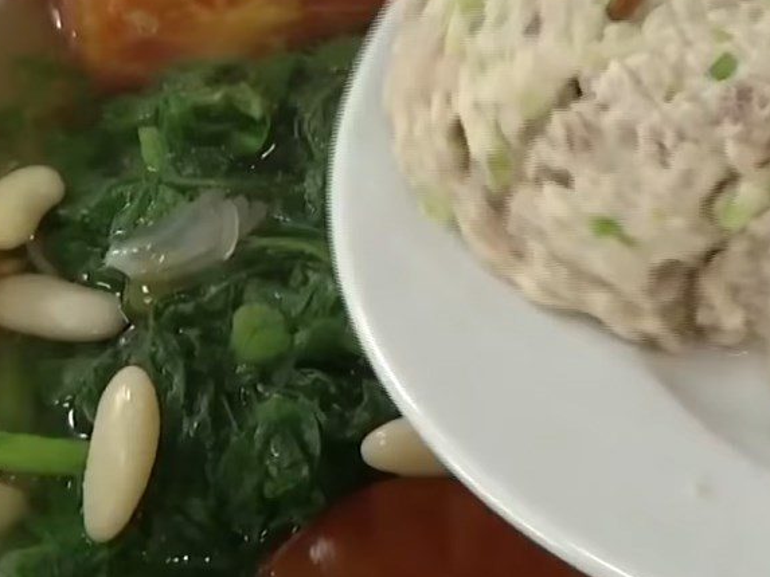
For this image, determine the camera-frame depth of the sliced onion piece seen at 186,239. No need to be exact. It's 32 cm away.
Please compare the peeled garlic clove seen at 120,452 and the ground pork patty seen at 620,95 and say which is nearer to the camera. The ground pork patty.
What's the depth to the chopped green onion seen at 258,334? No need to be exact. Looks like 30 cm.
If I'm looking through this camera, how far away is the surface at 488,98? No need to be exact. Maybe 24 cm.
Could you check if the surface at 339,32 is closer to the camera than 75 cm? Yes.
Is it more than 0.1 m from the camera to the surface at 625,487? Yes.
